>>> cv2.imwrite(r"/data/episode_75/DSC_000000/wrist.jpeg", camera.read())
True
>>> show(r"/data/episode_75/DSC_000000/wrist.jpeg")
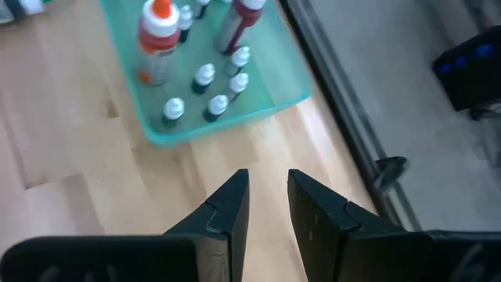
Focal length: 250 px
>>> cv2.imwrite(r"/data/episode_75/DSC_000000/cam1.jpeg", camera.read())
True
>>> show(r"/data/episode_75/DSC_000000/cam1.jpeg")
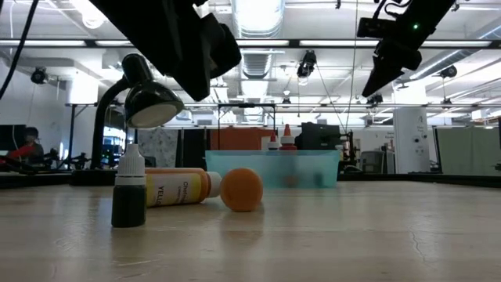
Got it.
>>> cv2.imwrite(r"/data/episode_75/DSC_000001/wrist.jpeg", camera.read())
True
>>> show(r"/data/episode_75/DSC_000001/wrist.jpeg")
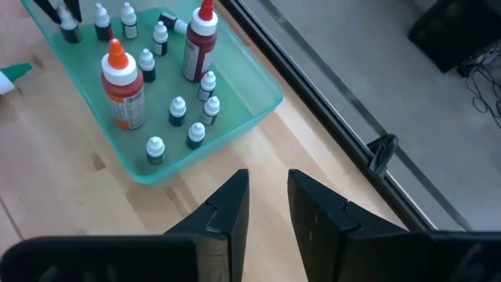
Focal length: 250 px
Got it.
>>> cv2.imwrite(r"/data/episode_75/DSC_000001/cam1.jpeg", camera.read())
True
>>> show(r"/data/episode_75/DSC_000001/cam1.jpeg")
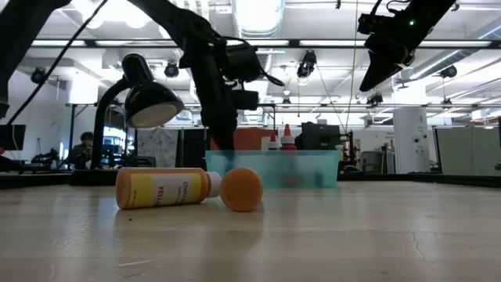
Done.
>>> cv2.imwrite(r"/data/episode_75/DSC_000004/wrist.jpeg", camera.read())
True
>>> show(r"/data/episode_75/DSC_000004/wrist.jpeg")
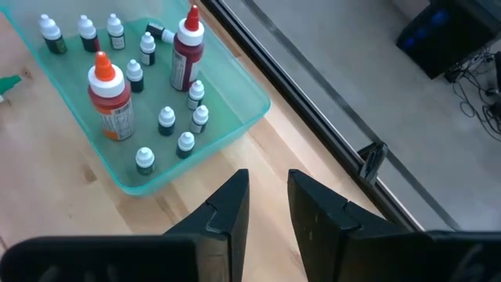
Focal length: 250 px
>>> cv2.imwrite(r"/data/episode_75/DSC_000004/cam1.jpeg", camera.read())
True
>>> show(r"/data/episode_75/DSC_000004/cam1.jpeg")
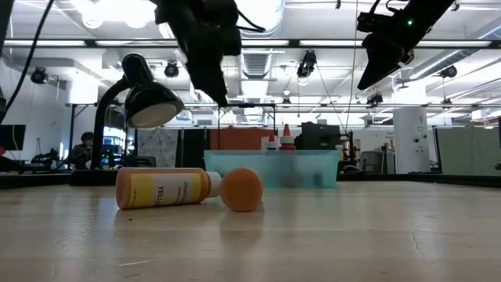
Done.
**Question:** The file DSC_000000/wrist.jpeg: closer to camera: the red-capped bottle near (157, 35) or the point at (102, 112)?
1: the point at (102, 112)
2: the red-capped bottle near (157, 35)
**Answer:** 2

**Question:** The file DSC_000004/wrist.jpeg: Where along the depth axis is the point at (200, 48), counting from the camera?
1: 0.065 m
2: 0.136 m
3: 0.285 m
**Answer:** 3

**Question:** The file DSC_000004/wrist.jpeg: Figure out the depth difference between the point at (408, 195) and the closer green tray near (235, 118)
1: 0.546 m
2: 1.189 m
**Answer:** 2

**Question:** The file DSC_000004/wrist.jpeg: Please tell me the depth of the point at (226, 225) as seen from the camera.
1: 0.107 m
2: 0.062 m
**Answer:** 2

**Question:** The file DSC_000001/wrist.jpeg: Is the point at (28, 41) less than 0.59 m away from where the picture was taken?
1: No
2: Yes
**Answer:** 2

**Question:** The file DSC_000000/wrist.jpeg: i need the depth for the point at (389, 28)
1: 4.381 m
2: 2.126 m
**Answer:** 2

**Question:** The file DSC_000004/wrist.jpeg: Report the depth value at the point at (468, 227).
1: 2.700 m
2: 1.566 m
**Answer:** 2

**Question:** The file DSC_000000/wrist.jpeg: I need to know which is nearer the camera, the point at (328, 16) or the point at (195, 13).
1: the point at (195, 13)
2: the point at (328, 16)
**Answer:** 1

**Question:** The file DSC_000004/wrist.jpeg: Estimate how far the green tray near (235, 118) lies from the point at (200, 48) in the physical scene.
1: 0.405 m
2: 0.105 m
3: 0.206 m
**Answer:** 2

